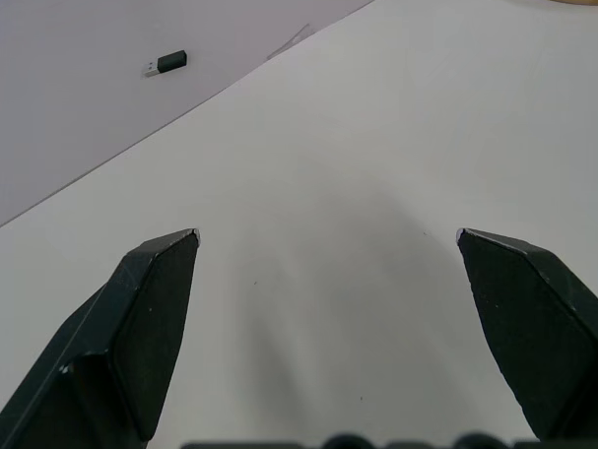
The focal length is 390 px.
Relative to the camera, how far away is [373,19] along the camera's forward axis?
10.73 inches

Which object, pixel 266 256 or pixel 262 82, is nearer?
pixel 266 256

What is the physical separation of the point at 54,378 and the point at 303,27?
0.298 m

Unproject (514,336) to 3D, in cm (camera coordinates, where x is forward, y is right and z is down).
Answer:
(7.9, 4.4, 2.3)

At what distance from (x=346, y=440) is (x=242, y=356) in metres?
0.112

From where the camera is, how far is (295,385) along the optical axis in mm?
153

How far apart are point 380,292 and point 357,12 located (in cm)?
21.7

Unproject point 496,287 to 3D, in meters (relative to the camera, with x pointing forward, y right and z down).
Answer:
(0.087, 0.044, 0.014)

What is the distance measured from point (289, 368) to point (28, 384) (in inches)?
4.45

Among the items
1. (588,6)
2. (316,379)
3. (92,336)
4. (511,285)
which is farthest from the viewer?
(588,6)

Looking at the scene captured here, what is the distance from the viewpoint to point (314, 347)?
159mm

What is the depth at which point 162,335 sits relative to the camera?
75mm

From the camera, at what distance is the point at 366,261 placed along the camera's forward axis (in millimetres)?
173

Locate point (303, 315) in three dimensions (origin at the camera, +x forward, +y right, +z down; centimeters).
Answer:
(16.7, 0.2, 3.9)

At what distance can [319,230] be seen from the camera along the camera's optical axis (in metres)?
0.188

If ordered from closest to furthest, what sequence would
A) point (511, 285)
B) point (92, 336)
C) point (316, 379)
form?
1. point (92, 336)
2. point (511, 285)
3. point (316, 379)

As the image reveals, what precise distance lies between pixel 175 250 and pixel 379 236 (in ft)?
0.368

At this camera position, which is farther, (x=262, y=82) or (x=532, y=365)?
(x=262, y=82)

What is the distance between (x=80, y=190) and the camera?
240mm

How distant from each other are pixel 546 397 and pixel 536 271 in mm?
23

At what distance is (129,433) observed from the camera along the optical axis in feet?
0.223

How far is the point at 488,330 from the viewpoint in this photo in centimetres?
8.9

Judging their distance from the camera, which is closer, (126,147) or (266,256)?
(266,256)
